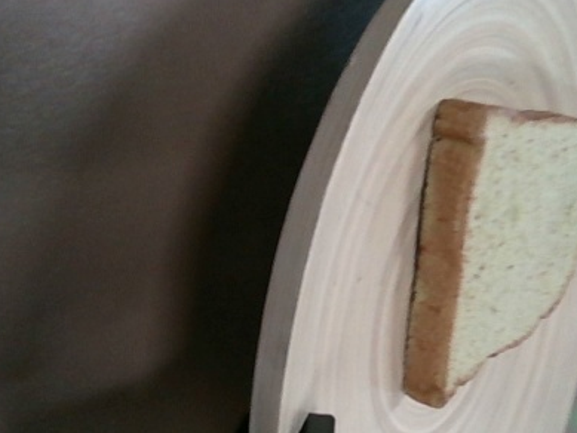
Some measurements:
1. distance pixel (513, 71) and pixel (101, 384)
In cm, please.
19.7 centimeters
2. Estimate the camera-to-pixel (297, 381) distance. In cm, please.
12.7 centimeters
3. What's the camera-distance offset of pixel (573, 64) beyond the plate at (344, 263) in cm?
9.6 centimeters
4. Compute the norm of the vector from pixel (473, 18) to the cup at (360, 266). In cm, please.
no cup in view
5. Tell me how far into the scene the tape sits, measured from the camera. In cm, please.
no tape in this image
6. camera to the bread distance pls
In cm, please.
23.3 centimeters
